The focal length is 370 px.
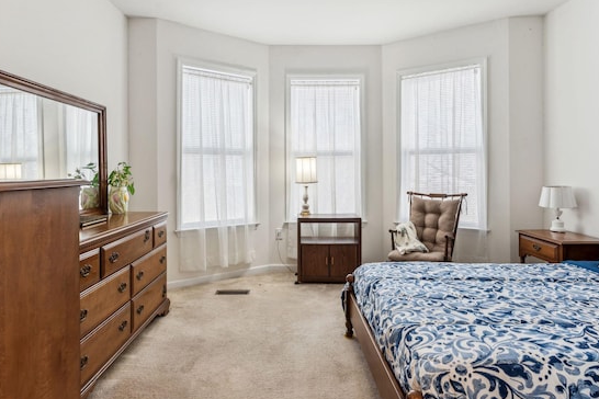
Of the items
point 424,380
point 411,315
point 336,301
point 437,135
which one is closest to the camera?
point 424,380

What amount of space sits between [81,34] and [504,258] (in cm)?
463

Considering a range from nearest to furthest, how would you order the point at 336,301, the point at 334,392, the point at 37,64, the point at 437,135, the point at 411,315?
1. the point at 411,315
2. the point at 334,392
3. the point at 37,64
4. the point at 336,301
5. the point at 437,135

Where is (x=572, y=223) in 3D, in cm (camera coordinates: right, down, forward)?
(265, 23, 372)

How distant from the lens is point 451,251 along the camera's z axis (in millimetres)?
3892

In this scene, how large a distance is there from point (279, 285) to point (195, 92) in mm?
2364

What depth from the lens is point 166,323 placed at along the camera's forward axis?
10.1 ft

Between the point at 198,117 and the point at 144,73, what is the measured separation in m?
0.70

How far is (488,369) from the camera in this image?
1.31m

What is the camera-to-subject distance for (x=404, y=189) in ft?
15.2

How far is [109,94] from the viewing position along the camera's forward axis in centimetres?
351

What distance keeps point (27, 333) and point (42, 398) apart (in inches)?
8.1

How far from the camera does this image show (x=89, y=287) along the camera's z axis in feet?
6.56

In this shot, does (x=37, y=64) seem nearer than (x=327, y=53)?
Yes

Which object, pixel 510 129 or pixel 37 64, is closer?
pixel 37 64

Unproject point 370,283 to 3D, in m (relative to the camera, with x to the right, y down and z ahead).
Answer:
(0.45, 0.53, 2.41)

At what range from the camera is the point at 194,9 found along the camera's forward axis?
366 centimetres

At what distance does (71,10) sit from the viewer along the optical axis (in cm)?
289

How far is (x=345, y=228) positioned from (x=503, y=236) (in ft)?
5.72

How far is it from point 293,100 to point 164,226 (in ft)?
7.70

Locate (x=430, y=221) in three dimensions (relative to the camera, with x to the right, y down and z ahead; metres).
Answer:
(1.44, 0.25, 4.16)

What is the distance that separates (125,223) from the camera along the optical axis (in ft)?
8.50
